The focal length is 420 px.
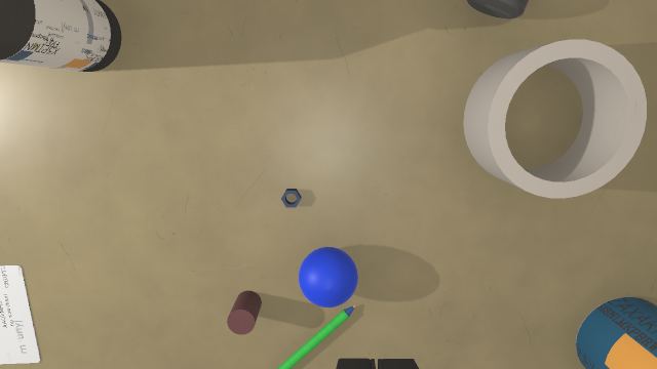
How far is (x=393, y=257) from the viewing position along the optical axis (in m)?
0.325

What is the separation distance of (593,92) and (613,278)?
15.0cm

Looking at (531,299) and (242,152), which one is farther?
(531,299)

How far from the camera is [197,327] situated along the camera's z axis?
1.109 feet

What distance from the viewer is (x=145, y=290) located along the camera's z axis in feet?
1.088

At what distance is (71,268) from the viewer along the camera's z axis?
0.328 metres

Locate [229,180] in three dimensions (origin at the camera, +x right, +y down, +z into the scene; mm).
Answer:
(-75, -3, 313)

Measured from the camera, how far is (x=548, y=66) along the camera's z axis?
0.296m

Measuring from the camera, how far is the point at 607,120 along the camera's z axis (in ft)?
0.905

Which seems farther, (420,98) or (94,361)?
(94,361)

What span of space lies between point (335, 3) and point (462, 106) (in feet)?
0.380

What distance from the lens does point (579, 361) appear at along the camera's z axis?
13.49 inches

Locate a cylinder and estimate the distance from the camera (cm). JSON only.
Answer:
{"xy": [244, 313], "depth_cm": 30.2}

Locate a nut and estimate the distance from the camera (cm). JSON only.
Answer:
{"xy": [291, 203], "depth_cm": 31.3}

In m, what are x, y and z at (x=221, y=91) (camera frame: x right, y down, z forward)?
(-0.077, -0.067, 0.300)

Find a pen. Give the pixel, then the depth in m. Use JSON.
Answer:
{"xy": [317, 338], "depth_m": 0.332}

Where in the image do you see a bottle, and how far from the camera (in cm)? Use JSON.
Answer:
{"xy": [59, 34], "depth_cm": 22.8}

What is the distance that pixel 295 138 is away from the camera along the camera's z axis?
30.7 centimetres

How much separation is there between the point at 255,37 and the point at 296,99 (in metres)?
0.052

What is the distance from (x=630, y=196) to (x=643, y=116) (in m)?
0.086

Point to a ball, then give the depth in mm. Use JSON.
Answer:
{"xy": [327, 277], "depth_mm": 284}

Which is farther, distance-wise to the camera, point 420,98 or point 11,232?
point 11,232
